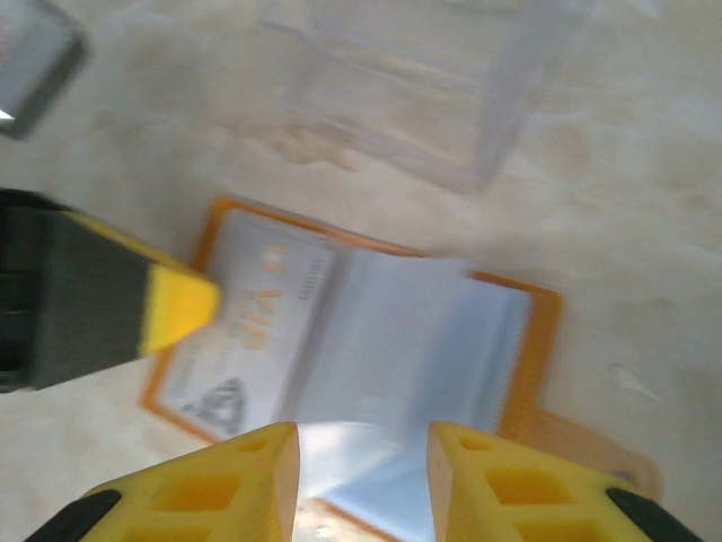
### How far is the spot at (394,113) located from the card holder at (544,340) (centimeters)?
11.7 centimeters

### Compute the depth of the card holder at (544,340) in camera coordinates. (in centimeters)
15.8 centimeters or so.

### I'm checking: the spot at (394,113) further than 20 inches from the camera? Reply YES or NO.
NO

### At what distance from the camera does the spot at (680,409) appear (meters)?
The depth is 0.142 meters.

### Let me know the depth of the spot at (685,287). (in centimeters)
The depth is 15.0 centimeters.

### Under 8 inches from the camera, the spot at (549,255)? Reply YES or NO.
YES

